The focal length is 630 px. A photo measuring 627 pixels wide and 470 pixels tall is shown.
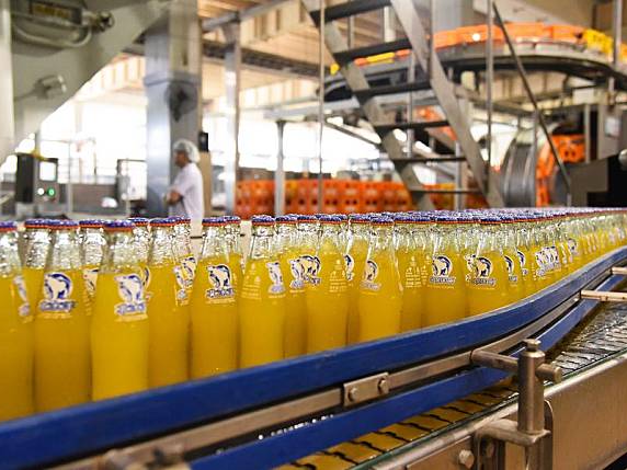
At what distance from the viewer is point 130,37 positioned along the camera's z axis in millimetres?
3748

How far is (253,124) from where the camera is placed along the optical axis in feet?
68.5

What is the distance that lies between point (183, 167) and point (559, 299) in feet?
13.3

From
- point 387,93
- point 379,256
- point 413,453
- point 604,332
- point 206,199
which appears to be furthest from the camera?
point 206,199

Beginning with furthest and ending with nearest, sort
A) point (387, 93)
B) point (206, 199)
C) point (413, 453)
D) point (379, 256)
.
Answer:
point (206, 199), point (387, 93), point (379, 256), point (413, 453)

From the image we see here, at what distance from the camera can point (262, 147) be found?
2085cm

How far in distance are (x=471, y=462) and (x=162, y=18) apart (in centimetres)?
516

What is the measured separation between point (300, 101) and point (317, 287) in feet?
33.7

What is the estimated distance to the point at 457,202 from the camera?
5903mm

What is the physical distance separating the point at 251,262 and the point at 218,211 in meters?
7.28

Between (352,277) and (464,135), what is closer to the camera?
(352,277)

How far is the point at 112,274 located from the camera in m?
0.89

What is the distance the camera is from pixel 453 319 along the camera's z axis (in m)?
1.30

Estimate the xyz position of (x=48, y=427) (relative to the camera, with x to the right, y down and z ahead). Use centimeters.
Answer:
(-23, 17, 56)

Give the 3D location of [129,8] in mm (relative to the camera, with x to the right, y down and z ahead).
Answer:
(-1071, -1324, 3697)

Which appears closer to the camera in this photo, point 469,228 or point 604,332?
point 469,228

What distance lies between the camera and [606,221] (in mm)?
2555

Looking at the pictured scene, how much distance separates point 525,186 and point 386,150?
2422 mm

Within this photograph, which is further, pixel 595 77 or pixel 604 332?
pixel 595 77

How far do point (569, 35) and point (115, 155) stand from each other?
49.6 ft

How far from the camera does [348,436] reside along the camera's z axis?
0.86 meters

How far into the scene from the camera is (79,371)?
36.0 inches

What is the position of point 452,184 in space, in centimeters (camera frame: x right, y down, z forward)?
(162, -59, 732)
